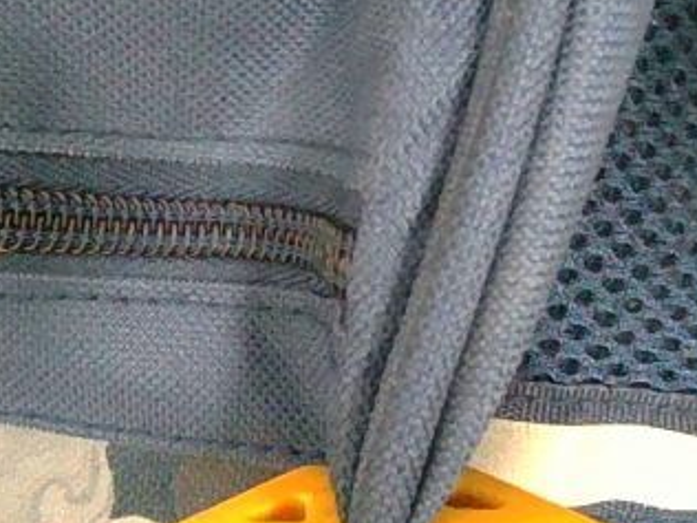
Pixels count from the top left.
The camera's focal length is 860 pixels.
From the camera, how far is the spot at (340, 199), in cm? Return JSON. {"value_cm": 9.0}
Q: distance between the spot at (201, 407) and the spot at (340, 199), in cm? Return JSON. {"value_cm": 2.8}
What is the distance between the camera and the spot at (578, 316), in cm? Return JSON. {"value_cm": 10.2}
